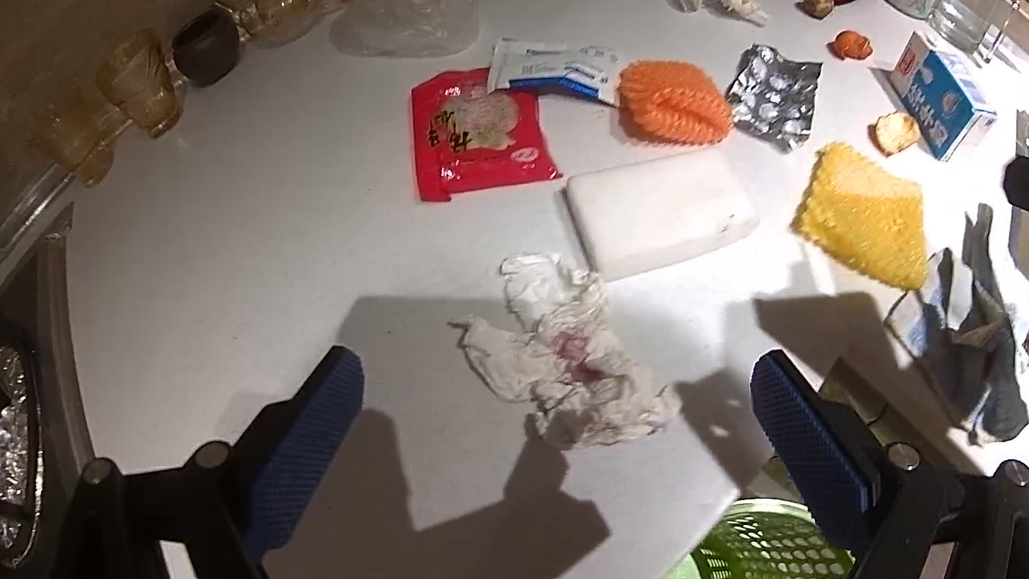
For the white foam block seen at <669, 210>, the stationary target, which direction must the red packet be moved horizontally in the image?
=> right
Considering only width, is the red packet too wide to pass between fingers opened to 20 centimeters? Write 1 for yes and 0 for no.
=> 0
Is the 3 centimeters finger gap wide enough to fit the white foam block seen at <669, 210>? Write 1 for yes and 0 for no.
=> 0
